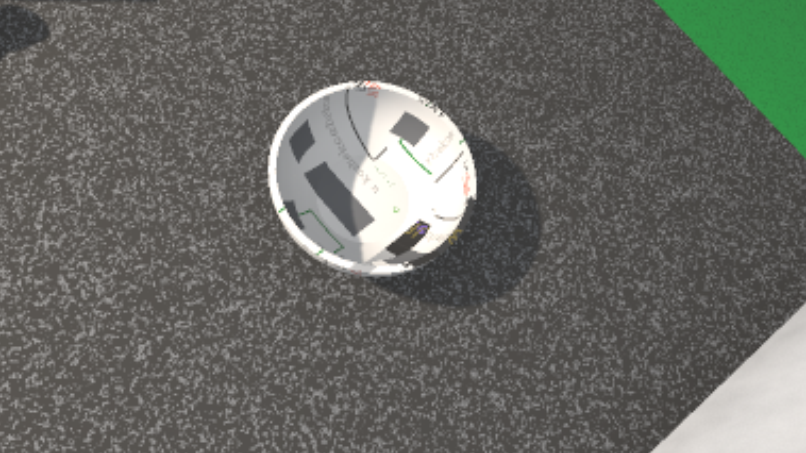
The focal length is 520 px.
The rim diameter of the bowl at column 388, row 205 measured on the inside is 9.4 cm.
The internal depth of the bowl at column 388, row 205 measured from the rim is 3.5 cm.
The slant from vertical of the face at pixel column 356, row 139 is 51 degrees.
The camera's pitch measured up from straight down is 23 degrees.
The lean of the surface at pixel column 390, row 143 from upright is 49 degrees.
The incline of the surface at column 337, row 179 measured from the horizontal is 1 degree.
